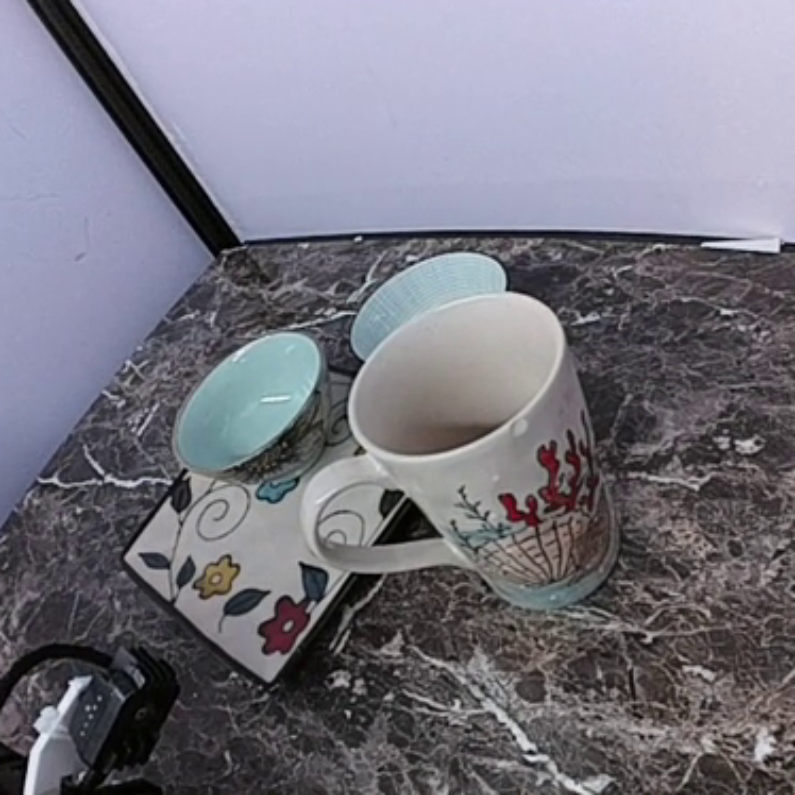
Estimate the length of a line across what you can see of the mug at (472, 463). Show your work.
Physical size: about 12.9 cm
Edge pixels: (452, 564), (508, 293)
Size in pixels = sqrt((508 - 452)^2 + (564 - 293)^2) = 277 px
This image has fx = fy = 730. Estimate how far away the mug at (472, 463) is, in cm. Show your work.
Distance from the camera = focal length * physical size / size in pixels = 730 * 12.9 / 277 = 34.0 cm
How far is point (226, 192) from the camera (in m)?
0.78
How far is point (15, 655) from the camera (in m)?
0.52
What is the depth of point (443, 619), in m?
0.39
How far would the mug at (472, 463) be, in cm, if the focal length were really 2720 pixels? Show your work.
Distance from the camera = focal length * physical size / size in pixels = 2720 * 12.9 / 277 = 126.7 cm
